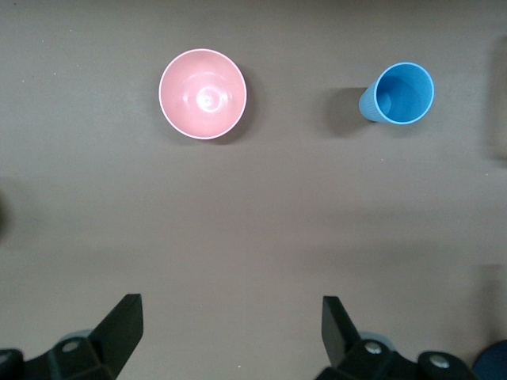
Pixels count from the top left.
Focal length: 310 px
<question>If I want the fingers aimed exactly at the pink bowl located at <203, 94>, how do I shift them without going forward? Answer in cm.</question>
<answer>Centering the claw on the pink bowl located at <203, 94> means moving it 7.3 cm left and 17.9 cm up.</answer>
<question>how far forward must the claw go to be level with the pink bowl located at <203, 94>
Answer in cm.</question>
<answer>Along the tool axis, the pink bowl located at <203, 94> sits beyond the tool tip by 36.9 cm.</answer>
